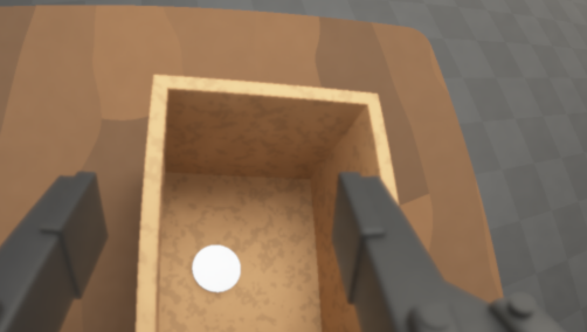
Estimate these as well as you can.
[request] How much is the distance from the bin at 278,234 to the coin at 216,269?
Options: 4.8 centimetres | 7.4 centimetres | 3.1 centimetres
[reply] 3.1 centimetres
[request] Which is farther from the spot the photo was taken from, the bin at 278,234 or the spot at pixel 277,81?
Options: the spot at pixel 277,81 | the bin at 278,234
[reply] the spot at pixel 277,81
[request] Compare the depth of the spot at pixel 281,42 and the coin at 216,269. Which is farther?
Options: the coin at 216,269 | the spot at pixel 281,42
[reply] the spot at pixel 281,42
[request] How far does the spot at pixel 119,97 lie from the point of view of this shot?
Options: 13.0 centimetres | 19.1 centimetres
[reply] 19.1 centimetres
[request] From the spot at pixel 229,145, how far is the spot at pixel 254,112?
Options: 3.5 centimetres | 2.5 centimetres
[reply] 2.5 centimetres
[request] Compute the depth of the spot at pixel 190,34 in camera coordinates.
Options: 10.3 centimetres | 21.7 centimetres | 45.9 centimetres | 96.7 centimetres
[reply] 21.7 centimetres
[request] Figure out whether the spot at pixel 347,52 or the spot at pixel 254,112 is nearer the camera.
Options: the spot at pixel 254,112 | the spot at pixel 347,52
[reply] the spot at pixel 254,112
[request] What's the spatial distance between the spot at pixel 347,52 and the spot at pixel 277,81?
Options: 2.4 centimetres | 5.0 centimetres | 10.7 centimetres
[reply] 5.0 centimetres
